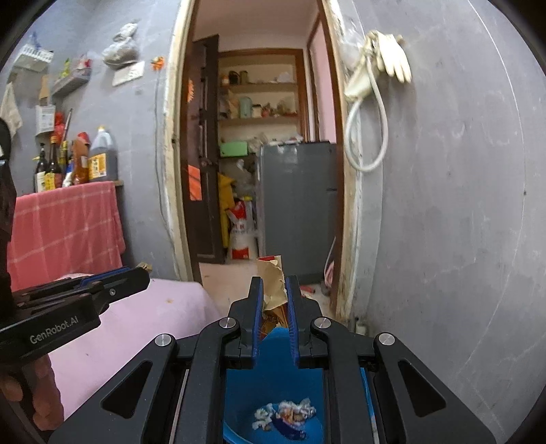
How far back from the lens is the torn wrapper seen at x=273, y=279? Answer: 13 cm
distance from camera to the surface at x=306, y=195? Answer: 114 cm
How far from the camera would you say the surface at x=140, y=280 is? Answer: 13 cm
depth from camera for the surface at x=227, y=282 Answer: 138 cm
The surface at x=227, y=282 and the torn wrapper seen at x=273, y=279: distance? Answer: 133 cm
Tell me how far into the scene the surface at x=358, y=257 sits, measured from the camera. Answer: 83 cm
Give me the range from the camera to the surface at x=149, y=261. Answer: 79 cm
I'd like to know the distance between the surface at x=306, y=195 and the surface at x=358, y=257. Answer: 47 cm
